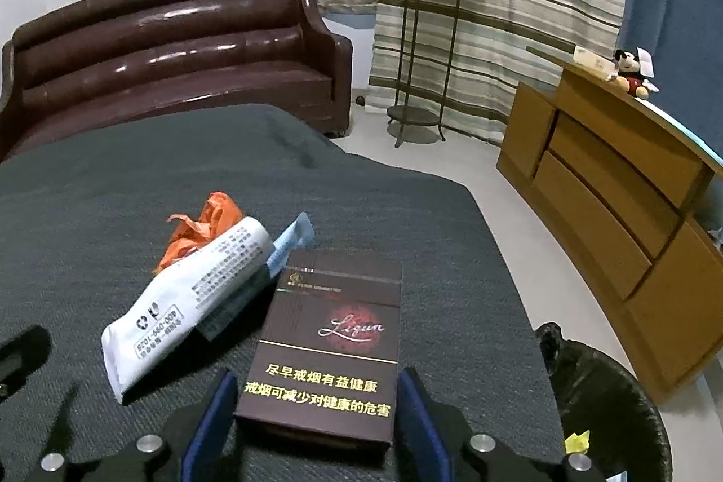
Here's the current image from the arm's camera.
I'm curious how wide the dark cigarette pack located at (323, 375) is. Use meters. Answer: 0.051 meters.
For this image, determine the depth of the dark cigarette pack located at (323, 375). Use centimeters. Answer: 12.0 centimeters.
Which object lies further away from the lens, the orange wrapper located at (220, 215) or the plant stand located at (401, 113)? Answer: The plant stand.
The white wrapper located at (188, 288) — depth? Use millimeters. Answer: 134 millimeters.
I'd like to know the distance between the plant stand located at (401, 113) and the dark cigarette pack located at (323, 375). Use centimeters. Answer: 168.7 centimeters.
